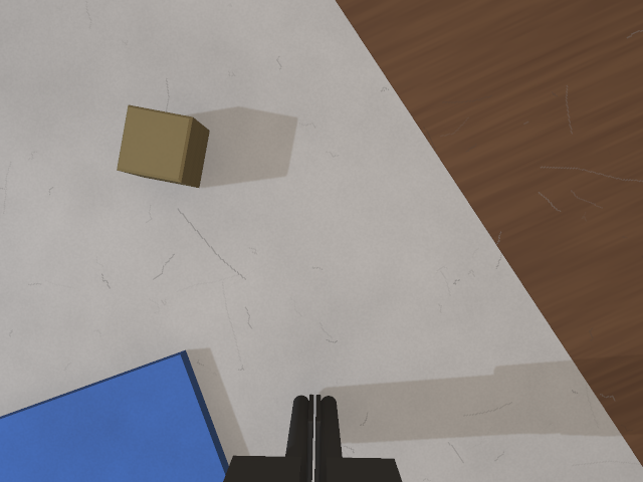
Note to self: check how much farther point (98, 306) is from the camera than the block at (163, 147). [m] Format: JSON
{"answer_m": 0.021}
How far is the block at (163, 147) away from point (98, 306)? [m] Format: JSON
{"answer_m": 0.059}
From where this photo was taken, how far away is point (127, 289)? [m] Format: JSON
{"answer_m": 0.142}
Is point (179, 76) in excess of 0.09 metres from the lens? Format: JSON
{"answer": true}
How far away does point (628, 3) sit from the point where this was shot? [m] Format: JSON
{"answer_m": 0.137}
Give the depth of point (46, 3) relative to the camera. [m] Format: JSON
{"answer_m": 0.140}
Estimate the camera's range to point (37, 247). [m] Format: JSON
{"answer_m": 0.143}
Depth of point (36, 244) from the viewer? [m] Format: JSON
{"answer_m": 0.143}
